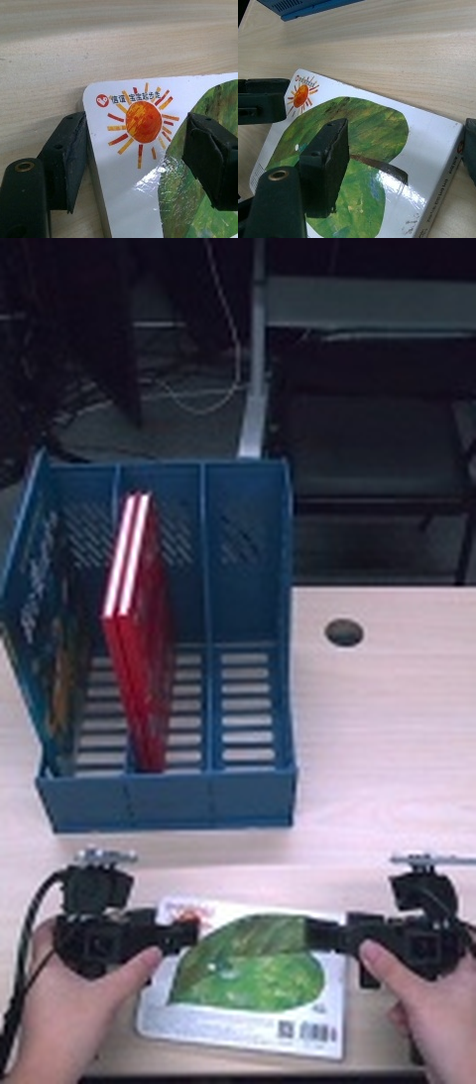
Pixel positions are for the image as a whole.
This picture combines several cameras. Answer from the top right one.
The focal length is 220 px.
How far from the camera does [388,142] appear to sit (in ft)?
0.412

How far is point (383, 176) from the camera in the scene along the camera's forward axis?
0.394 feet

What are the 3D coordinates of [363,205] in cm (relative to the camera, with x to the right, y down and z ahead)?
(0.4, 4.9, 12.2)

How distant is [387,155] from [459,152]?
0.142 ft

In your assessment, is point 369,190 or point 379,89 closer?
point 369,190

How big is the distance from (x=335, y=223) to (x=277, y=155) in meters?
0.098

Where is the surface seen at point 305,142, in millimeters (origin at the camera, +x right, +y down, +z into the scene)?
(-40, 19, 180)

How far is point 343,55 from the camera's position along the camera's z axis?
0.662 ft

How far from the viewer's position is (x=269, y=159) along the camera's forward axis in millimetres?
210

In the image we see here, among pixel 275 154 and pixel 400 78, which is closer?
pixel 400 78

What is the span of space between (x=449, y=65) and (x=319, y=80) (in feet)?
0.377

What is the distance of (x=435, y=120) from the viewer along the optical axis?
0.110m

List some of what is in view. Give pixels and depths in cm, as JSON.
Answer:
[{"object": "cover", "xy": [375, 123], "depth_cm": 12.9}]

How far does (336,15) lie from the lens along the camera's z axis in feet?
0.755

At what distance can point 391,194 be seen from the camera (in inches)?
4.45

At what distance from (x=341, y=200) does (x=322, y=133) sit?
0.054 meters

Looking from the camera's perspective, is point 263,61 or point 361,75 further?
point 263,61

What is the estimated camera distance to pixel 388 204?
11.3 cm
